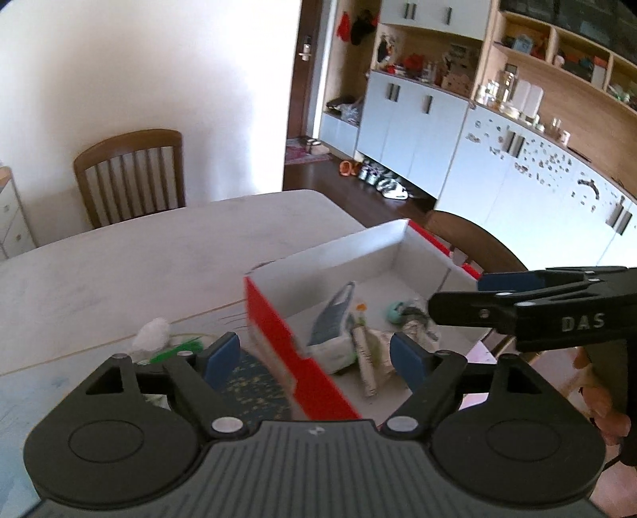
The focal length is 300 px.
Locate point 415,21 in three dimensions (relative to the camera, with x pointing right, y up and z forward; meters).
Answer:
(0.758, 1.835, 1.582)

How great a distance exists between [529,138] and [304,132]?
238.2cm

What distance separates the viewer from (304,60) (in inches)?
100.09

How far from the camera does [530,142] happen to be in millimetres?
1320

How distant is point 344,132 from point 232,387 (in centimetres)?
281.0

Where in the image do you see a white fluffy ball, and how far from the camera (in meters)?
(153, 333), 0.337 meters

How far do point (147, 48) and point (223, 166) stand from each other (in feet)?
2.19

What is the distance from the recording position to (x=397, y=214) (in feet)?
7.36

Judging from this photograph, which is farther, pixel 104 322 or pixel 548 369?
pixel 548 369

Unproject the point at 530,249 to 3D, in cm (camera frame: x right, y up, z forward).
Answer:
(138.8, 10.7, 155.2)

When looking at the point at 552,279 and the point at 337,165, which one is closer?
the point at 552,279

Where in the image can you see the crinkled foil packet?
(368, 359)

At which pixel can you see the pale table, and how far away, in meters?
(139, 263), 0.460 meters

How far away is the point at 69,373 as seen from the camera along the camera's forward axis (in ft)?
0.94

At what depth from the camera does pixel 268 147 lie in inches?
53.36

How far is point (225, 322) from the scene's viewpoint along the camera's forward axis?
40.1 centimetres

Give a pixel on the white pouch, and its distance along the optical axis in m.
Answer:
(333, 331), 0.333 m

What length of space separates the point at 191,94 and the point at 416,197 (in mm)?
1926

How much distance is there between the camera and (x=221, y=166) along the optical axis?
1282 mm

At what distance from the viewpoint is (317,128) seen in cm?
299.5

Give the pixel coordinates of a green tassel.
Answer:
[179,345]

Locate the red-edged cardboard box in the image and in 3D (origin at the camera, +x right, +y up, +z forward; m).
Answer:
[279,331], at (-0.036, -0.065, 0.294)

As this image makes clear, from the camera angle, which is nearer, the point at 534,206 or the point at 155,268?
the point at 155,268
